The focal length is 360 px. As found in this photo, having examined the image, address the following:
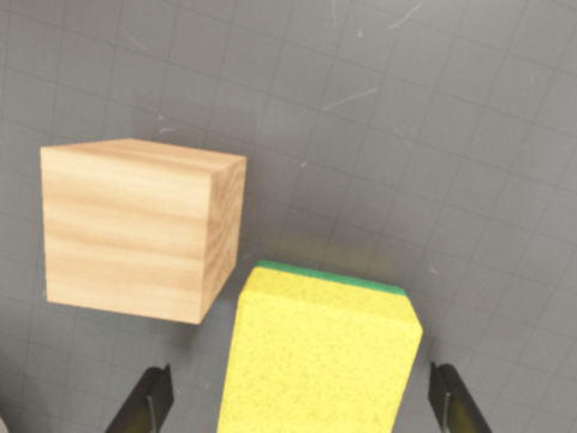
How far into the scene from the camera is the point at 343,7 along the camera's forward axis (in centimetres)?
11.0

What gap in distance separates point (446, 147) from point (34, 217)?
14.7 centimetres

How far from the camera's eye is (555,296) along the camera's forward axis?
4.98 inches

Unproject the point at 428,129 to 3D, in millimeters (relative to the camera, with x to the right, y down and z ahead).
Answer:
(46, -29, 116)

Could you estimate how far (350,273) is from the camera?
0.132 m

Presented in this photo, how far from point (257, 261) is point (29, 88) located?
94mm

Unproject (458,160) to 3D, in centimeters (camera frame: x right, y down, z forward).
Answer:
(5.7, -1.9, 11.8)

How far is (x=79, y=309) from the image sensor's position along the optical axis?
0.147 metres

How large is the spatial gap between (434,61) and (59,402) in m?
0.195

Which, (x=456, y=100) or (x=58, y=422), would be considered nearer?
(x=456, y=100)

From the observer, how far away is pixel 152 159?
95 millimetres

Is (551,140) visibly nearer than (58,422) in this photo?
Yes

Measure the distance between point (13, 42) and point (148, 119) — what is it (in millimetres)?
47

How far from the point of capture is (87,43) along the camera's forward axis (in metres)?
0.121

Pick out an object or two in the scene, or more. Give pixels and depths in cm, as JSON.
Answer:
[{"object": "cube", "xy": [140, 226], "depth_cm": 9.2}, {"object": "sponge", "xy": [316, 354], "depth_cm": 11.0}]

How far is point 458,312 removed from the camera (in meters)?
0.132

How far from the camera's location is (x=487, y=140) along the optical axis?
115 millimetres
